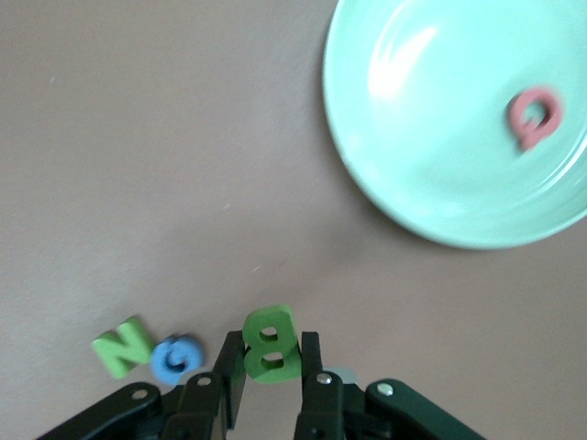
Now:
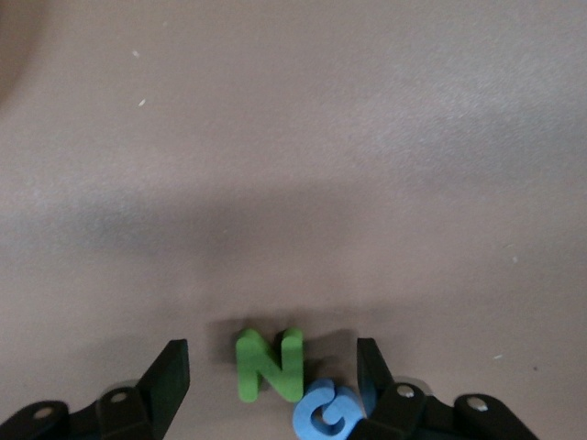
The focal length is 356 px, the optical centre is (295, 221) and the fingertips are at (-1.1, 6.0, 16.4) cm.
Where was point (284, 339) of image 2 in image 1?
[119, 328]
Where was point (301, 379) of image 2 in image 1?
[145, 347]
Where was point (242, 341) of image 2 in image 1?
[96, 341]
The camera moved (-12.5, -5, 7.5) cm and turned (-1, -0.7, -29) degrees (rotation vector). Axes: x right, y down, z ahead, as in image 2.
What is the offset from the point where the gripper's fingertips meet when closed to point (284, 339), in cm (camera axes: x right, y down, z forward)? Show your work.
In image 1: (119, 328)
Lens distortion: small
Corrected for the turn = (119, 328) rotated by (1, 0.7, 29) degrees = (97, 224)
Parallax in x = 97 − 284 = -187 px
Pixels from centre = 97 − 295 = -198 px
Depth = (focal length × move right − pixels from centre × move ahead) ÷ parallax = (356 × (-12.5) − (-198) × 7.5) ÷ (-187) = (-4450 − (-1485)) ÷ (-187) = -2965 ÷ (-187) = 15.9 cm
Right of the camera = (x − centre x) × depth ÷ focal length = (284 − 295) × 15.9 ÷ 356 = -0.5 cm
Down from the camera = (y − centre y) × depth ÷ focal length = (339 − 221) × 15.9 ÷ 356 = 5.3 cm
Offset = (right, down, depth) − fingertips = (-0.5, 5.3, 15.9) − (-1.1, 6.0, 16.4) = (0.6, -0.7, -0.5) cm
Between the fingers? yes
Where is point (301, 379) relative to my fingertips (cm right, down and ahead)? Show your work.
In image 1: (145, 347)
Lens distortion: small
Corrected for the turn = (145, 347) rotated by (1, 0.7, 29) degrees = (110, 253)
Parallax in x = 110 − 301 = -191 px
Pixels from centre = 110 − 295 = -185 px
Depth = (focal length × move right − pixels from centre × move ahead) ÷ parallax = (356 × (-12.5) − (-185) × 7.5) ÷ (-191) = (-4450 − (-1387.5)) ÷ (-191) = -3062.5 ÷ (-191) = 16.0 cm
Right of the camera = (x − centre x) × depth ÷ focal length = (301 − 295) × 16.0 ÷ 356 = 0.3 cm
Down from the camera = (y − centre y) × depth ÷ focal length = (379 − 221) × 16.0 ÷ 356 = 7.1 cm
Offset = (right, down, depth) − fingertips = (0.3, 7.1, 16.0) − (-1.1, 6.0, 16.4) = (1.4, 1.1, -0.4) cm
Between the fingers? maybe
